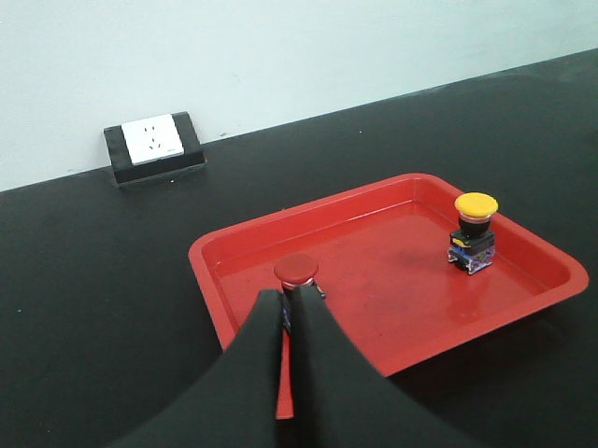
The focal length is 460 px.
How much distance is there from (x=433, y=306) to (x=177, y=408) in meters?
0.410

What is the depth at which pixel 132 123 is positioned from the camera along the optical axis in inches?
31.57

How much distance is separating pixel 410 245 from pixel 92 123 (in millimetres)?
578

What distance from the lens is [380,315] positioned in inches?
17.24

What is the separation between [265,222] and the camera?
55.2cm

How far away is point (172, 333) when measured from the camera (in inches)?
17.81

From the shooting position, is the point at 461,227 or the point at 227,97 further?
the point at 227,97

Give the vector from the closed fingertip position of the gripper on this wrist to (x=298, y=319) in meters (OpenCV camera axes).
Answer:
(0.002, -0.005, -0.021)

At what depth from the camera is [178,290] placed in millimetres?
508

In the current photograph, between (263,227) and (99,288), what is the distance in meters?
0.199

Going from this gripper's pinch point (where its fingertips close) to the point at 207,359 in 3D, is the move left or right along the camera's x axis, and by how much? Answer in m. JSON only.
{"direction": "left", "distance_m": 0.074}

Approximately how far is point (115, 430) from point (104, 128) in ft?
1.864

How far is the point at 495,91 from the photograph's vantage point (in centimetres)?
95.5

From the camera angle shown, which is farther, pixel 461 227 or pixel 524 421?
pixel 461 227

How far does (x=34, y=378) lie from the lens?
425 millimetres

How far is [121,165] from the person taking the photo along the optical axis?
0.758 metres

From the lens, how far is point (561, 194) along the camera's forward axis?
596mm

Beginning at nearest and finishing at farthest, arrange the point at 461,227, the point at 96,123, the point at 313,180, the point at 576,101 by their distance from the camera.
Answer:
the point at 461,227 < the point at 313,180 < the point at 96,123 < the point at 576,101

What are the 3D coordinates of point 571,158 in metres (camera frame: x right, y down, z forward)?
(0.409, -0.065, 0.677)

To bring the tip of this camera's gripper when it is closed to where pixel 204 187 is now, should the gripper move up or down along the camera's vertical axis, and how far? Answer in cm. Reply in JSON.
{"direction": "up", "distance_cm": 5.5}

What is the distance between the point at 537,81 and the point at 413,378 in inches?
32.67

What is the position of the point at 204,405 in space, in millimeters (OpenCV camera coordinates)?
(-13, 30, 68)

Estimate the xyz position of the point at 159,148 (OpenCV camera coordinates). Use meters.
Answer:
(-0.220, -0.091, 0.780)

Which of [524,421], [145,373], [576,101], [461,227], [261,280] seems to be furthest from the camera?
[576,101]

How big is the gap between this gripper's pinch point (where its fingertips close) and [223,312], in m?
0.318

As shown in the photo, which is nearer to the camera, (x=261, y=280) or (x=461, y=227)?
(x=461, y=227)

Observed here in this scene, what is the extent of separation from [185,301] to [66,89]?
47.0 centimetres
